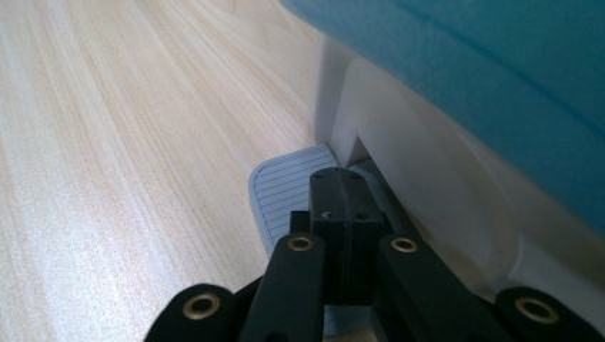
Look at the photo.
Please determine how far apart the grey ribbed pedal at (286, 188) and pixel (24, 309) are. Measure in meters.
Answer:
around 0.091 meters
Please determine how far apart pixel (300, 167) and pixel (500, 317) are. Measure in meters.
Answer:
around 0.076 meters
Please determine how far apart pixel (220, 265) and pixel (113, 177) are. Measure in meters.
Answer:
around 0.058 meters
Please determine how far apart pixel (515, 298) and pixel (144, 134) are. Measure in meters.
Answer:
around 0.142 meters
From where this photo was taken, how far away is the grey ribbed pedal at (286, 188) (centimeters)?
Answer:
around 11.8 centimeters
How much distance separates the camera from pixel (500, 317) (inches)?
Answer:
around 2.1 inches
